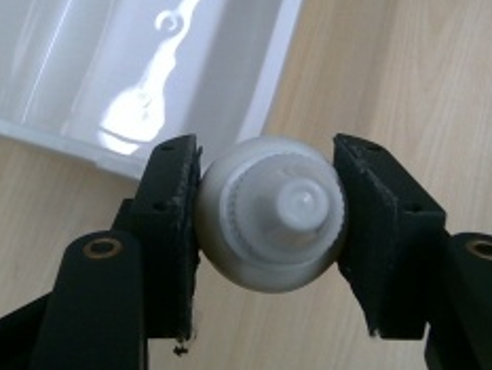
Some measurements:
1. For a robot that picked up the ridged cap at 275,210, which way would it carry it to reach the empty bin at 43,5, left or right in the frame?
left
2. The ridged cap at 275,210 is fixed in place. Closer to the camera or farther from it: which way does the empty bin at 43,5 have to go to reach it?
closer
3. Quick check: is the ridged cap at 275,210 more than 2 inches wide? Return a boolean.
False
4. Direction in the image for moving the empty bin at 43,5 to the ridged cap at 275,210? Answer up or down.
down
